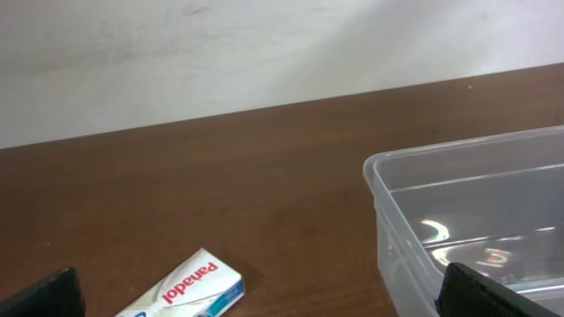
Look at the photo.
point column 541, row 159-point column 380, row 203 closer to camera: Point column 380, row 203
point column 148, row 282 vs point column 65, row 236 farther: Point column 65, row 236
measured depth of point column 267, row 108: 61.9 cm
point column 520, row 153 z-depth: 28.1 cm
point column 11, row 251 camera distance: 37.1 cm
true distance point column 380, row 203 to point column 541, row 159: 14.5 cm
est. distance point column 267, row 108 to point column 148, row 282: 36.7 cm
